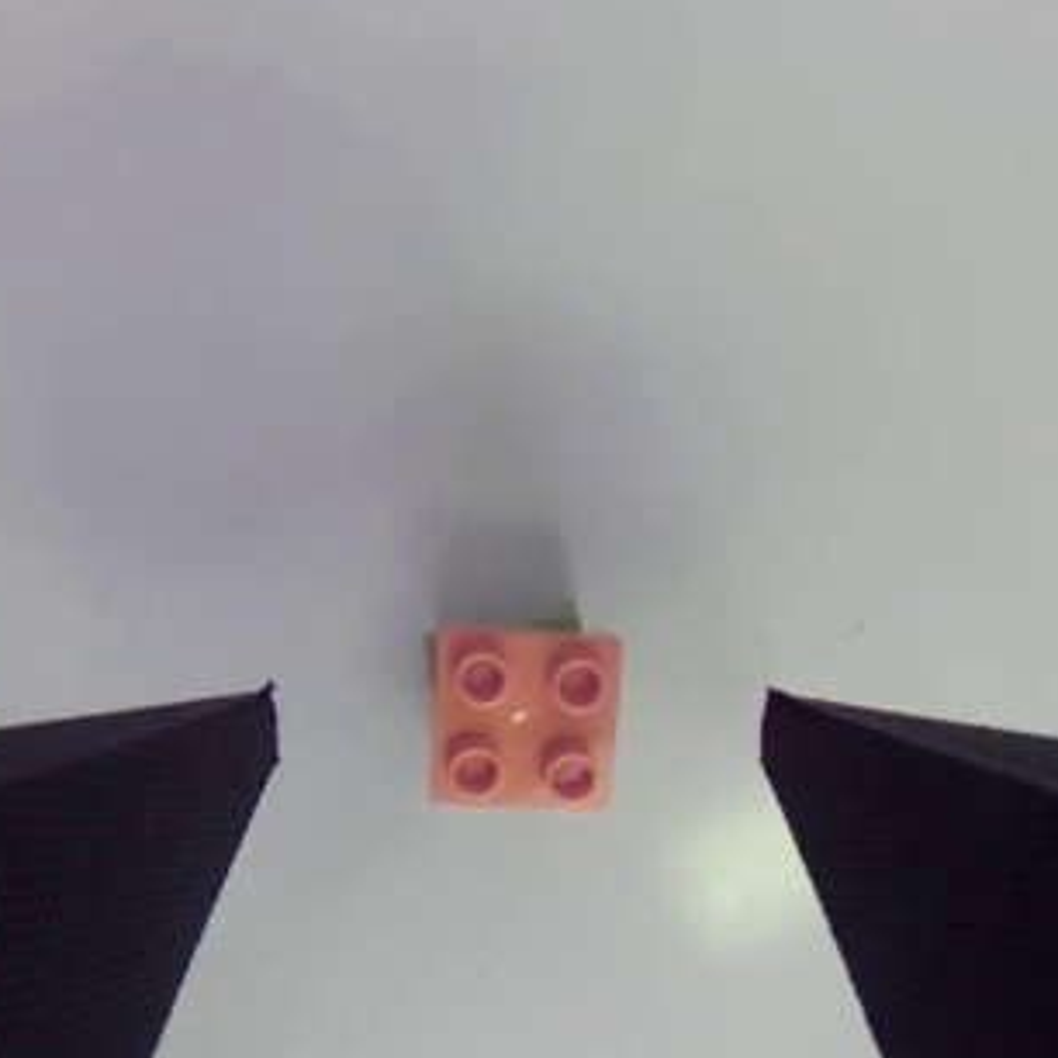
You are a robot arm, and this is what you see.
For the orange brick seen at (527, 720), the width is 3 centimetres.
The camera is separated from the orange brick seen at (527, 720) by 13 centimetres.
